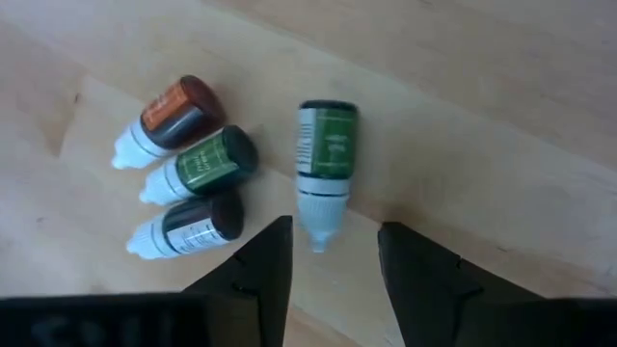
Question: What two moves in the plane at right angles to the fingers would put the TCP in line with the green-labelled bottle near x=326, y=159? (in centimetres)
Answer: 0.6 cm to the left, 2.8 cm up.

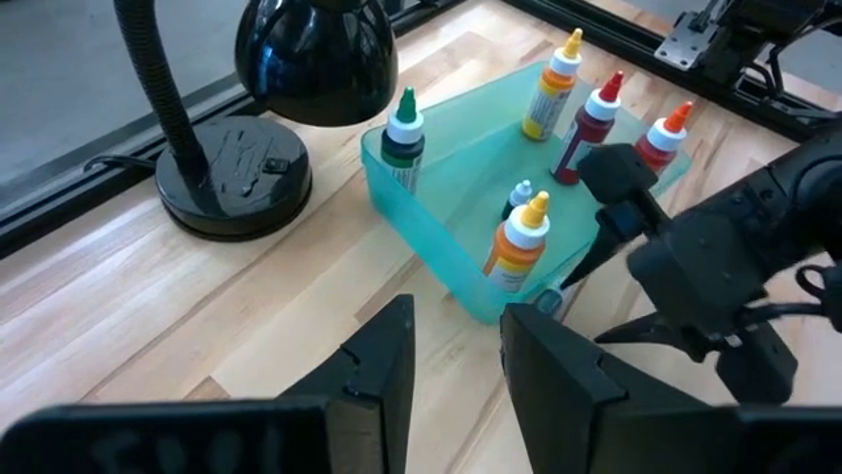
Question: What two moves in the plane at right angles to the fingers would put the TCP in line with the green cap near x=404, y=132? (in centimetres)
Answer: 2.6 cm to the left, 2.3 cm up.

